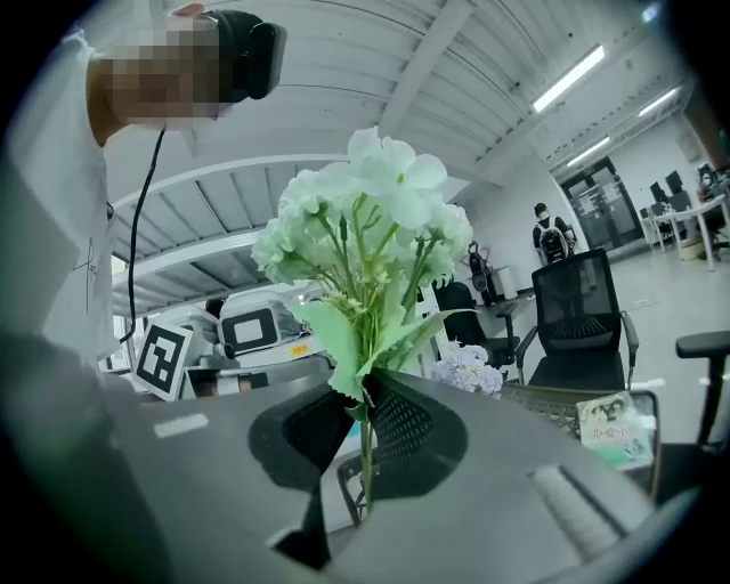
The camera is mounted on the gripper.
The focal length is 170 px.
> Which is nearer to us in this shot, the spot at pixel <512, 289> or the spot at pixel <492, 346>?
the spot at pixel <492, 346>
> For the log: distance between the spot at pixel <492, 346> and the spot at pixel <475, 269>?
324 centimeters
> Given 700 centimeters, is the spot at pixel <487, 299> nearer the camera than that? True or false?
true
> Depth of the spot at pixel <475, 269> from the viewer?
355 centimeters
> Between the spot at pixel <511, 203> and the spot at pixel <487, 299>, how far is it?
213 centimeters
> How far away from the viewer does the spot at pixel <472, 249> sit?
368 centimeters
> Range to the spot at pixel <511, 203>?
276 centimeters
